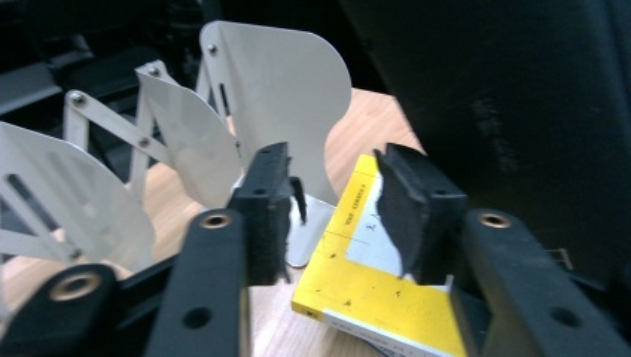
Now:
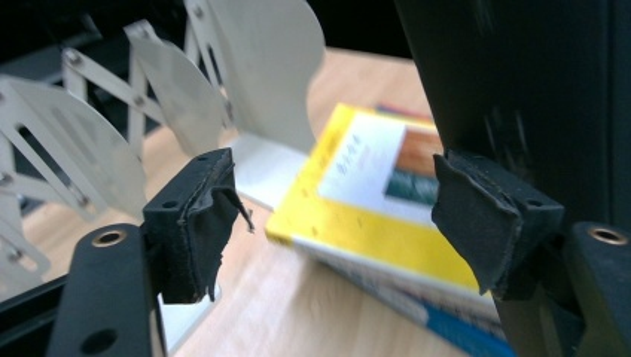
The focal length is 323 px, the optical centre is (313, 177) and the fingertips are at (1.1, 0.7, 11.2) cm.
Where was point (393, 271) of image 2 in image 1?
out of view
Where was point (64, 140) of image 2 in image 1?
[61, 190]
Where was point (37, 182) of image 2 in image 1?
[25, 235]
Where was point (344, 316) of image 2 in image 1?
out of view
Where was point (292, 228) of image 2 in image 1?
[321, 298]
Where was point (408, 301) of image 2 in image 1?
out of view
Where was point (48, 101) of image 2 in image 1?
[48, 151]
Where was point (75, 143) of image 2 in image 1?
[73, 194]
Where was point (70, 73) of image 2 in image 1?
[72, 115]
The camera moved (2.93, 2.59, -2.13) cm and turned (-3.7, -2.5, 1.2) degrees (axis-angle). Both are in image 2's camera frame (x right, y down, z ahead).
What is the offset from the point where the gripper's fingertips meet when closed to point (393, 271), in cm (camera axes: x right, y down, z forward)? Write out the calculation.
In image 1: out of view, so can't triangulate
Depth by eye ≈ 19.0 cm
Right of the camera = (x − centre x) × depth ÷ focal length = (393 − 313) × 19.0 ÷ 323 = 4.7 cm
Down from the camera = (y − centre y) × depth ÷ focal length = (271 − 177) × 19.0 ÷ 323 = 5.5 cm
From the fingertips = (right, down, depth) − fingertips = (4.7, 5.5, 19.0) − (1.1, 0.7, 11.2) = (3.6, 4.8, 7.8) cm
If I closed now, would that point be between the fingertips? no
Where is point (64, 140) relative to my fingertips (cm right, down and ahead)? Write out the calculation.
In image 1: (61, 190)
Lens distortion: small
With the camera's turn undone = (61, 190) rotated by (3.7, 2.5, -1.2) degrees = (83, 174)
Disparity in y = 174 − 140 = 34 px
Pixels from centre = 174 − 177 = -3 px
Depth = (focal length × move down − pixels from centre × move ahead) ÷ disparity = (323 × 2.59 − (-3) × (-2.13)) ÷ 34 = (836.57 − 6.39) ÷ 34 = 830.18 ÷ 34 = 24.4 cm
Right of the camera ≈ -19.0 cm
Down from the camera ≈ -2.9 cm
From the fingertips = (right, down, depth) − fingertips = (-19.0, -2.9, 24.4) − (1.1, 0.7, 11.2) = (-20.1, -3.6, 13.2) cm
If I closed now, would that point be between the fingertips? no
